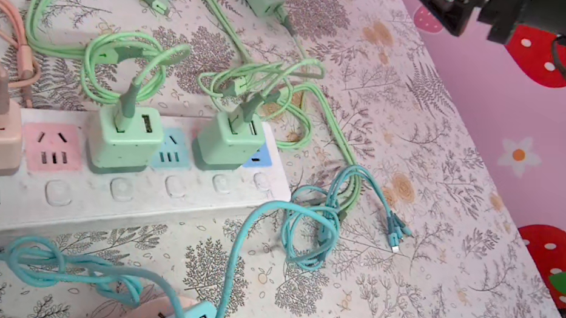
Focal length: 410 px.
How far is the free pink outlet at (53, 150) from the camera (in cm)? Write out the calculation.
Actual span ≈ 3.3 cm
Edges: (53, 122), (53, 171)
Apparent span = 171 - 122 = 49 px
Distance from the camera = focal length * actual span / apparent span = 410 * 3.3 / 49 = 27.6 cm
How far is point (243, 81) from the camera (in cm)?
41.0
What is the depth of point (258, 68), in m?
0.380
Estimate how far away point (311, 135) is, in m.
0.447
